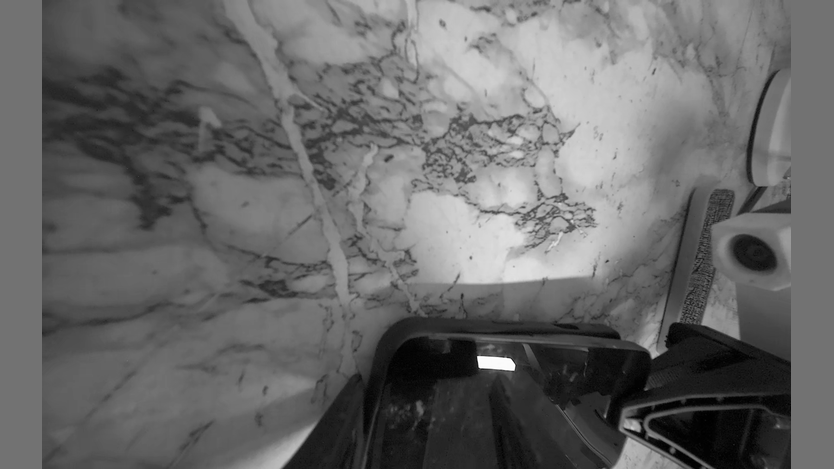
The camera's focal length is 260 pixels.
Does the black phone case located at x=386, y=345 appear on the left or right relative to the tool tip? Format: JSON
{"answer": "left"}

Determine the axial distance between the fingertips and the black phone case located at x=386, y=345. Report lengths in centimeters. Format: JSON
{"answer_cm": 0.6}

